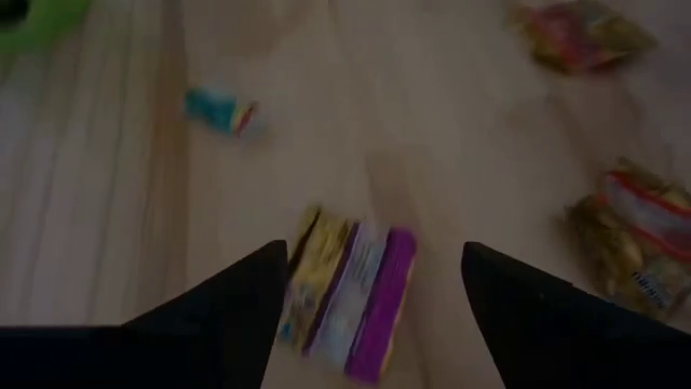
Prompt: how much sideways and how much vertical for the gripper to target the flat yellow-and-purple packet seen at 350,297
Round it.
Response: left: 1 cm and down: 6 cm

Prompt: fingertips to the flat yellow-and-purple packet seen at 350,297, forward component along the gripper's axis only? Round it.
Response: approximately 6 cm

